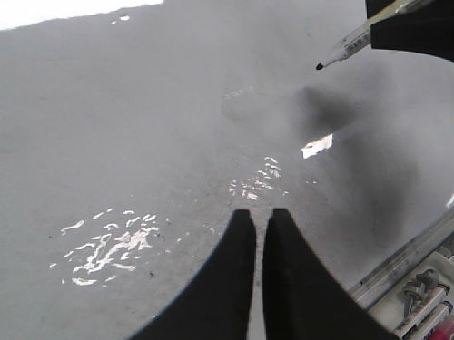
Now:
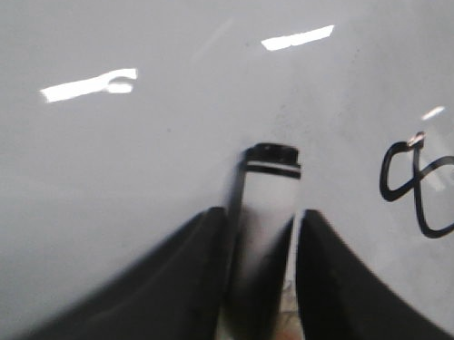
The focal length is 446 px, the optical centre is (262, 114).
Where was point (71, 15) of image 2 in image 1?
[147, 54]
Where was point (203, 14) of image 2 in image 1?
[188, 50]
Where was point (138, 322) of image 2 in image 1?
on the gripper
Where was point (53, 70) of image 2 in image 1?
[144, 70]
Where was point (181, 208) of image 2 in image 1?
[195, 119]
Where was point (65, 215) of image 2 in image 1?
[156, 116]
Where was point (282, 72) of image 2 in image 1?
[224, 69]
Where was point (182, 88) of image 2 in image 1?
[186, 75]
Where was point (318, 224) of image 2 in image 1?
on the gripper
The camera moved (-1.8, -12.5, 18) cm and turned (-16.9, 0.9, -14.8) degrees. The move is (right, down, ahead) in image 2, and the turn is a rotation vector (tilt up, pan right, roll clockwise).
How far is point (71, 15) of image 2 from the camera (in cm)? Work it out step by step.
In image 1: (147, 54)
Lens distortion: small
Corrected for the turn = (147, 54) rotated by (16.9, -0.9, 14.8) degrees = (167, -122)
Shift in y = -122 − 15 = -137 px
Pixels from centre = -122 − 114 = -236 px
Depth = (focal length × move down − pixels from centre × move ahead) ÷ shift = (446 × (-12.5) − (-236) × 18) ÷ (-137) = (-5575 − (-4248)) ÷ (-137) = -1327 ÷ (-137) = 9.7 cm
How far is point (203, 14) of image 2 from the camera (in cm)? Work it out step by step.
In image 1: (188, 50)
Lens distortion: small
Corrected for the turn = (188, 50) rotated by (16.9, -0.9, 14.8) degrees = (212, -114)
Shift in y = -114 − 14 = -128 px
Pixels from centre = -114 − 114 = -228 px
Depth = (focal length × move down − pixels from centre × move ahead) ÷ shift = (446 × (-12.5) − (-228) × 18) ÷ (-128) = (-5575 − (-4104)) ÷ (-128) = -1471 ÷ (-128) = 11.5 cm
